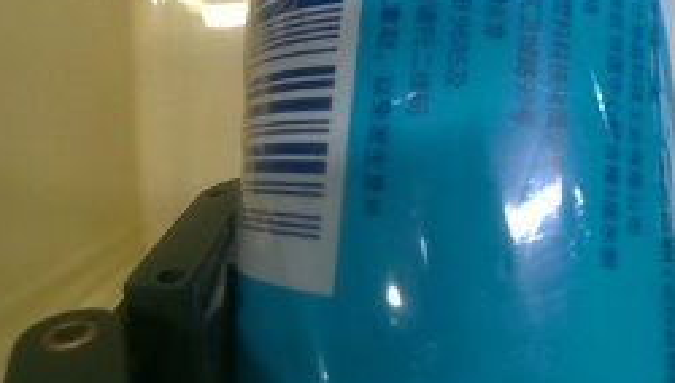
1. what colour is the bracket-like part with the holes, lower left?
Dark grey or black
2. please estimate depth for the can at pixel [460, 190]
Use a full sentence.
Seen from the camera, the can at pixel [460, 190] lies at a depth of 2.4 inches.
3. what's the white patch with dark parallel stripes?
It's a barcode printed on the packaging.
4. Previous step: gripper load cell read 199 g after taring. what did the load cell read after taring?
199 g
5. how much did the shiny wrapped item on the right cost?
Can't tell its cost from the photo.
